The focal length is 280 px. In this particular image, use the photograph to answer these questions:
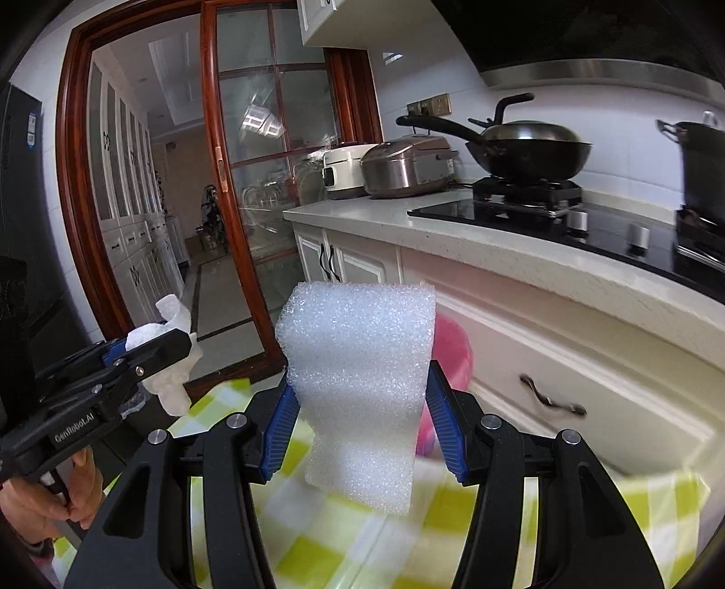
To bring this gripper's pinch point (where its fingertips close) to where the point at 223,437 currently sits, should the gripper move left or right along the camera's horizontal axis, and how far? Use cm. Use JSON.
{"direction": "left", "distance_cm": 4.0}

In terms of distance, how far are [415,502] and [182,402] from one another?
0.815 ft

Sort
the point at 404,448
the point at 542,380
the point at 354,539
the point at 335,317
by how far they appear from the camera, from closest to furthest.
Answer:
the point at 335,317 < the point at 404,448 < the point at 354,539 < the point at 542,380

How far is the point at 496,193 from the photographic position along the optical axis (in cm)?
52.7

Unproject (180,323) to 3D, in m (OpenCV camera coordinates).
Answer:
(-0.118, 0.015, 0.151)

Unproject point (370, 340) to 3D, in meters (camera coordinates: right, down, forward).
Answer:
(0.002, 0.012, 0.084)

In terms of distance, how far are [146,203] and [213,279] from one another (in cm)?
144.0

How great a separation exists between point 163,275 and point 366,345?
287.3 cm

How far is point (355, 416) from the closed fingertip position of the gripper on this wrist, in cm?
3.2

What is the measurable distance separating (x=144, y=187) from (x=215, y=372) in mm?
2132

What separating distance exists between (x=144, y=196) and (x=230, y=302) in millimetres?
1457

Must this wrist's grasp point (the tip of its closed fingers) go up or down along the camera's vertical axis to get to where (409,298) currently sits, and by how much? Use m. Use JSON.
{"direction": "up", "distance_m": 0.037}

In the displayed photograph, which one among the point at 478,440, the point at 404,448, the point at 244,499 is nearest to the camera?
the point at 244,499

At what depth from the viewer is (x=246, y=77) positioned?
951 mm

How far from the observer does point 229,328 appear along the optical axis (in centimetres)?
198.5

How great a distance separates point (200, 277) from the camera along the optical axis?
11.471 feet

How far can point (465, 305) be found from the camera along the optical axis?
1.511 feet

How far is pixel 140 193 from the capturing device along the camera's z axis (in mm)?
1824

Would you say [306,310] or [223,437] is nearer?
[223,437]

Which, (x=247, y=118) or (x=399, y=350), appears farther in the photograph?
(x=247, y=118)

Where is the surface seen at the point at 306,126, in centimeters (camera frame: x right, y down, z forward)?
(-29.8, -89.2, 121.8)

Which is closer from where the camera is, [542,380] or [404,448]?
[404,448]

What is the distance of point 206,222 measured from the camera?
2247mm

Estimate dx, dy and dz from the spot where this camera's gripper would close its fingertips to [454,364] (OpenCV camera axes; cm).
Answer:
(11.7, 4.9, 21.6)

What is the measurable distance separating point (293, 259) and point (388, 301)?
4.625ft

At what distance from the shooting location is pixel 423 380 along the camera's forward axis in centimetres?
8.7

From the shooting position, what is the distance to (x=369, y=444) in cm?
11.2
